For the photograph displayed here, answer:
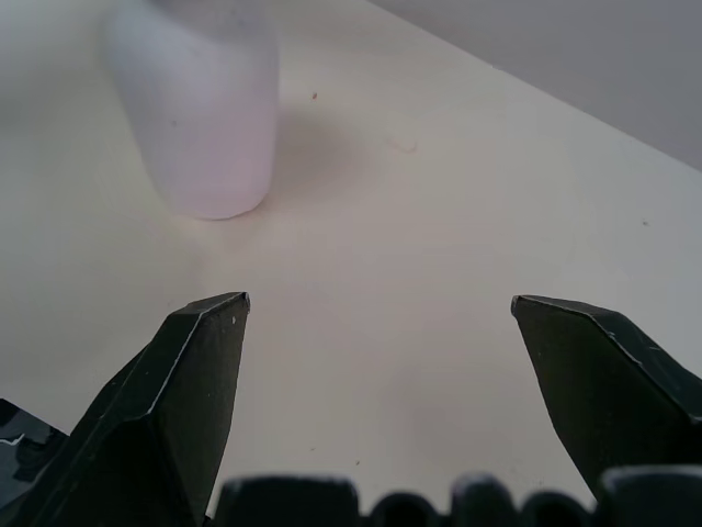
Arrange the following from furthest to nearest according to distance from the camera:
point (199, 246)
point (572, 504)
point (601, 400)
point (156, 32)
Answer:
point (199, 246), point (156, 32), point (601, 400), point (572, 504)

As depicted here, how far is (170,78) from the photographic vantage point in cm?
17.3

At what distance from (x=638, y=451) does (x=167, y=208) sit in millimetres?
274

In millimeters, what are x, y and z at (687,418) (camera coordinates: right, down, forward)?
(45, 21, 57)

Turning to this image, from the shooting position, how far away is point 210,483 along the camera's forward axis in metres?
0.07

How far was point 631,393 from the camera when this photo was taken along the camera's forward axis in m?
0.07

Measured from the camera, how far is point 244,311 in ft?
0.34

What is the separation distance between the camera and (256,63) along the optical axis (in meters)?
0.19

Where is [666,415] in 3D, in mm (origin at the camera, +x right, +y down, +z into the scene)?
(45, 21, 59)

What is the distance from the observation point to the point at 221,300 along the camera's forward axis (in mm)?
94

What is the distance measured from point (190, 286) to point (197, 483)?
0.21 meters

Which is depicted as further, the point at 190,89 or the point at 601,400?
the point at 190,89

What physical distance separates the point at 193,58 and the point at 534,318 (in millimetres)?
157

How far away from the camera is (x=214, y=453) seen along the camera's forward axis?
0.07m

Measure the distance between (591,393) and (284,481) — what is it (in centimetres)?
5.4

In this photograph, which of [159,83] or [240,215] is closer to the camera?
[159,83]

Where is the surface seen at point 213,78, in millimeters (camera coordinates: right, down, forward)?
(-54, -76, 176)

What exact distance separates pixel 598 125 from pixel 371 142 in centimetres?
24.4

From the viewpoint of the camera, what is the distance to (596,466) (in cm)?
7.3

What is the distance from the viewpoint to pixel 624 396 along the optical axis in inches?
2.61

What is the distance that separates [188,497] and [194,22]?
16.7 cm

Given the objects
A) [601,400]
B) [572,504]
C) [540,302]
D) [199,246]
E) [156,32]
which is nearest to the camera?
[572,504]

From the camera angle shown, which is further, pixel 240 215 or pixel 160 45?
pixel 240 215
